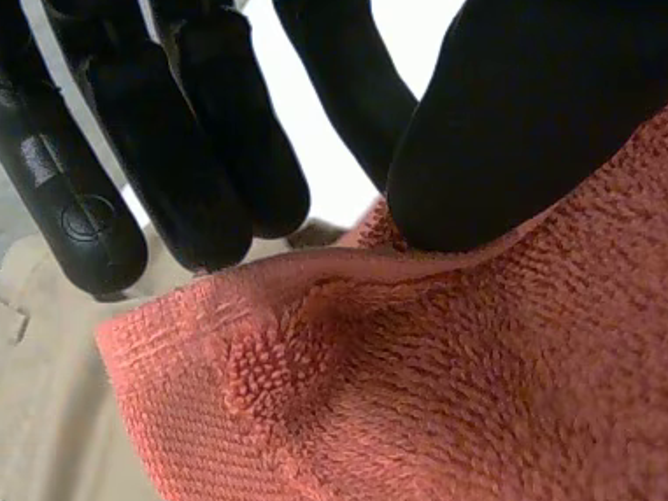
Input: Estimate the real-world distance between the spot at pixel <51, 296> and the spot at pixel <18, 447>. [m]
Output: 0.065 metres
Input: Figure out whether the spot at pixel <330, 211> or the spot at pixel <67, 438> is nearer the camera.
Output: The spot at pixel <67, 438>
Input: What is the true 3D distance from the spot at pixel <330, 211> to the spot at pixel <67, 438>, in m?
Output: 0.137 metres
Input: what depth is the spot at pixel <4, 430> at
[m]
Output: 0.295 metres
